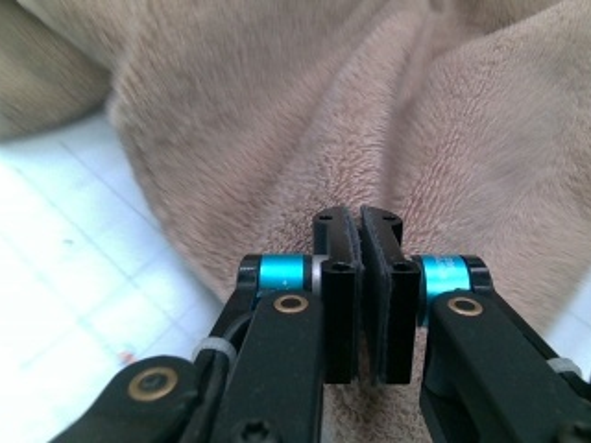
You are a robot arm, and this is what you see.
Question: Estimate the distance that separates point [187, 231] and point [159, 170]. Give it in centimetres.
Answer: Approximately 2.4 centimetres

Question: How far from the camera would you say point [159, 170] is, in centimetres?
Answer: Approximately 13.7 centimetres

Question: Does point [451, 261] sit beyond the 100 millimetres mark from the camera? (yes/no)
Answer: No

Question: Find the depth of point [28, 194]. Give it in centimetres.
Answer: Approximately 16.2 centimetres

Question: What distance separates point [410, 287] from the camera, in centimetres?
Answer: Approximately 7.8 centimetres

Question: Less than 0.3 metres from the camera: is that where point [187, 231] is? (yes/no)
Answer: Yes

